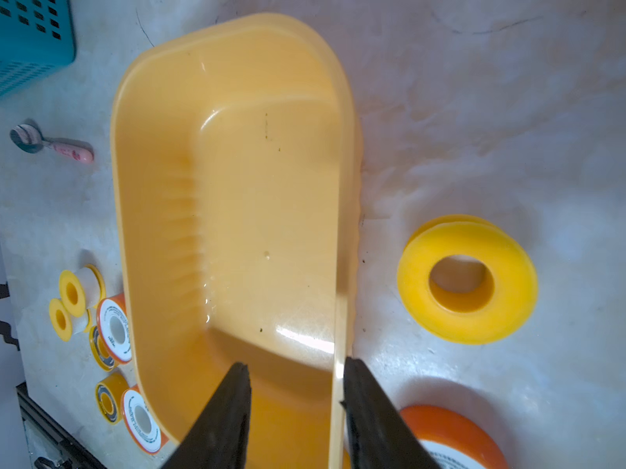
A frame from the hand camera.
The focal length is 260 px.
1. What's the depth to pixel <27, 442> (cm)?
56.1 centimeters
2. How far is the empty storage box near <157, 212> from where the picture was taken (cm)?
19.7 centimeters
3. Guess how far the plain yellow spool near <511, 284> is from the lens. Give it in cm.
12.4 centimeters
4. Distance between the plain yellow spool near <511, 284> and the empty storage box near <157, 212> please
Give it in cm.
22.5 centimeters
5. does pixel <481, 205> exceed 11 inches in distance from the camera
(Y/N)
N
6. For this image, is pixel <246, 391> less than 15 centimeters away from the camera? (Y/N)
Y
